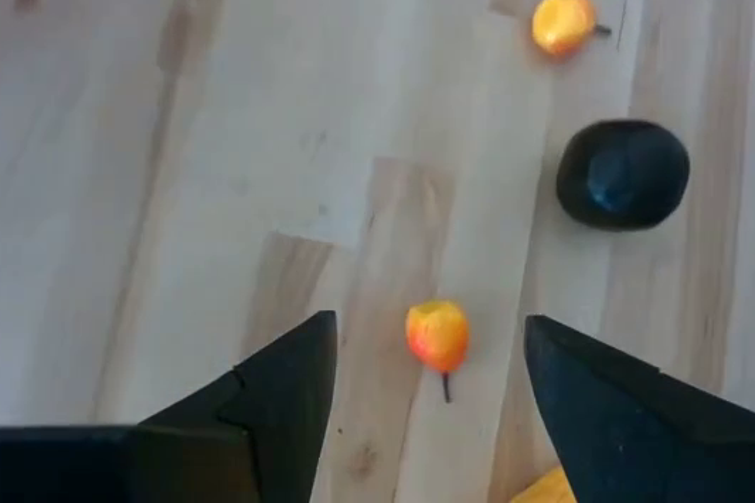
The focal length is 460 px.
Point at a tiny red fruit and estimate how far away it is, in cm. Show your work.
Pixel: (438, 335)
Opposite edges: (411, 350), (466, 350)
Size in pixels = 466 - 411 = 55 px
Real size ≈ 2.6 cm
Distance = focal length * real size / size in pixels = 460 * 2.6 / 55 = 21.7 cm
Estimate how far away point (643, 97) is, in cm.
25.6
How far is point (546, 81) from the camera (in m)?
0.247
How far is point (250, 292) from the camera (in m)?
0.214
